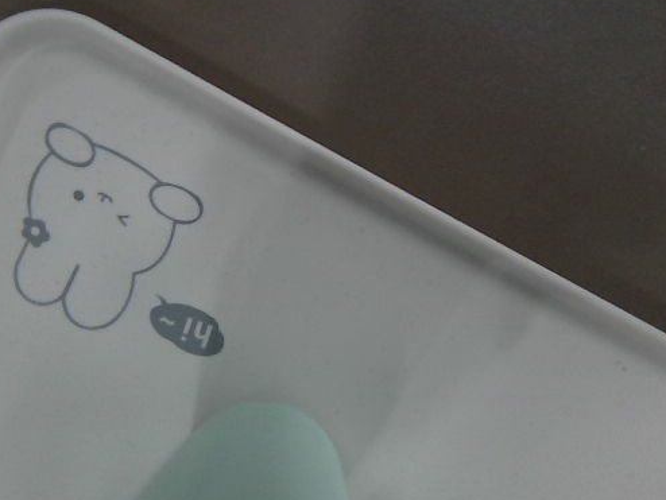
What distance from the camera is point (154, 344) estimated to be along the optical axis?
223 millimetres

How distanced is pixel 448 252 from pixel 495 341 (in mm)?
36

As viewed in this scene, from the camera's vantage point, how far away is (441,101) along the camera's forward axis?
0.21 metres

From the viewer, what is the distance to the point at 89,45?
7.86 inches

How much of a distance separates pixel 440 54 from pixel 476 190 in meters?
0.05

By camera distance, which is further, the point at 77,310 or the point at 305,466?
the point at 77,310

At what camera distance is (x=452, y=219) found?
0.21 metres

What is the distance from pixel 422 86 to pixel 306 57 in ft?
0.13

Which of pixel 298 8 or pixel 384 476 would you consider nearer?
pixel 298 8

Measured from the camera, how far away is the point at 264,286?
0.716ft

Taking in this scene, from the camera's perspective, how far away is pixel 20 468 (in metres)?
0.23

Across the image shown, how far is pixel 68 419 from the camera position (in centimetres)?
23.0

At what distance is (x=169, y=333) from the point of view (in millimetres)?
222

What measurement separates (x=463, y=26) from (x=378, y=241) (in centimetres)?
7.6

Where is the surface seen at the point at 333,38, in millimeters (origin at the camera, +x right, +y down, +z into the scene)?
(0, -70, 203)

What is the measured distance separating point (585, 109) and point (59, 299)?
0.19 meters

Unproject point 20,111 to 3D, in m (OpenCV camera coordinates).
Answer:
(-0.106, -0.047, 0.207)

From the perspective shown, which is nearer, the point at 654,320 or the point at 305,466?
the point at 305,466

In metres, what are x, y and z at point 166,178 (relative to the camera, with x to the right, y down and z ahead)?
(-0.057, -0.025, 0.211)

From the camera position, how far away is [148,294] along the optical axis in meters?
0.22

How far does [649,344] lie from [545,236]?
51 mm
